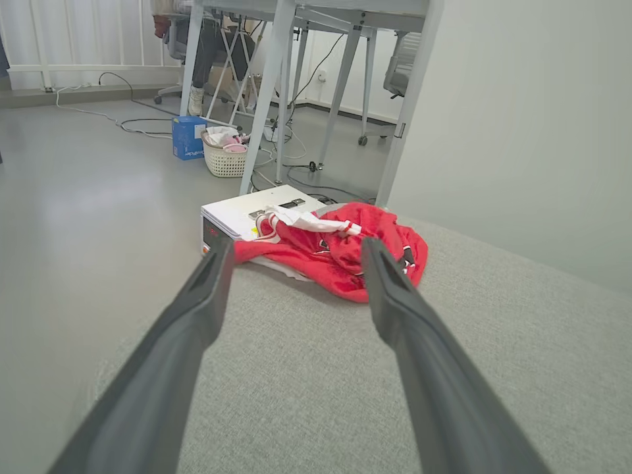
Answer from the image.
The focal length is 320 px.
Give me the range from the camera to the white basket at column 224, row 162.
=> about 1.4 metres
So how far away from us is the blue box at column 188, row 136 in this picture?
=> about 1.5 metres
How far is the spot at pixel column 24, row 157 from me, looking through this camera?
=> about 1.3 metres
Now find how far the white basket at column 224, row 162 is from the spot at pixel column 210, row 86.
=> about 1.3 metres
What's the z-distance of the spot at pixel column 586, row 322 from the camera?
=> about 0.4 metres
